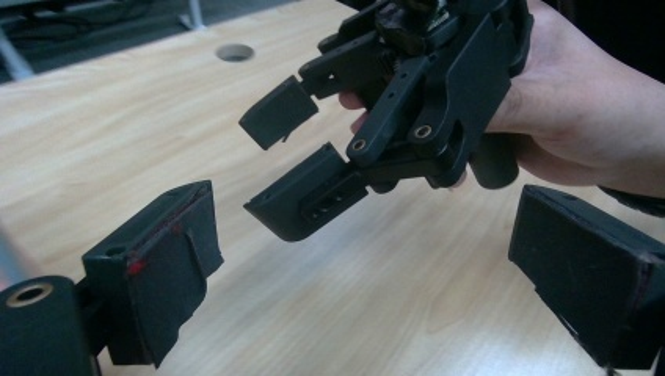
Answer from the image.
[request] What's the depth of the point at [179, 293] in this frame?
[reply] 0.076 meters
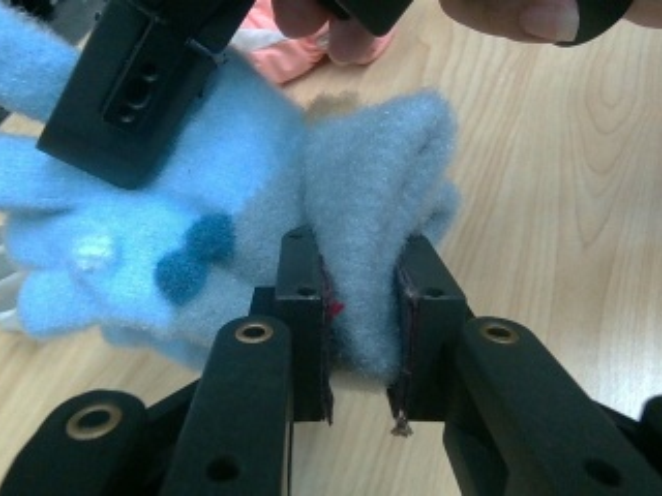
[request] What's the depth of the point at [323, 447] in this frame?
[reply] 0.195 meters
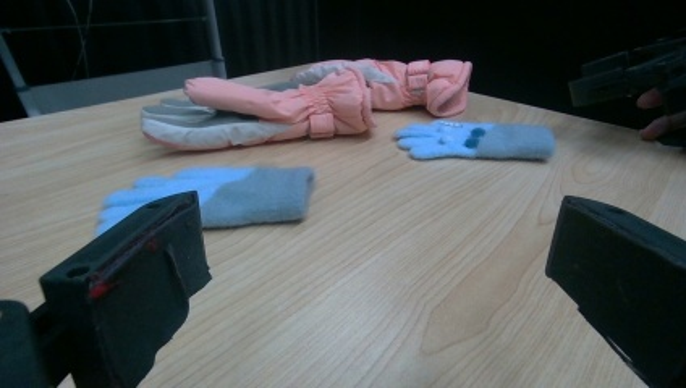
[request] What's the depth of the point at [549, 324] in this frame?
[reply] 0.157 meters
